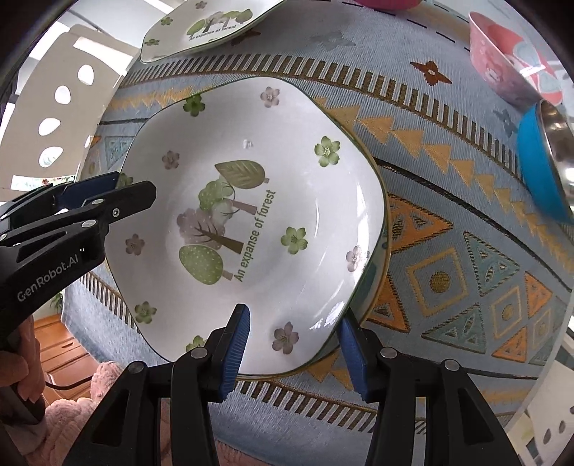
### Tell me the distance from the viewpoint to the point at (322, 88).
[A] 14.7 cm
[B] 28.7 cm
A

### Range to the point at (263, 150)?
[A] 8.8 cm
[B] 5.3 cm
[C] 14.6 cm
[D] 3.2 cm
C

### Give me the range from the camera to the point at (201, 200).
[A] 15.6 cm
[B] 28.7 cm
A

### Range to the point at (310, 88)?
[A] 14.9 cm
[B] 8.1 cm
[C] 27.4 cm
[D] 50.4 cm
A

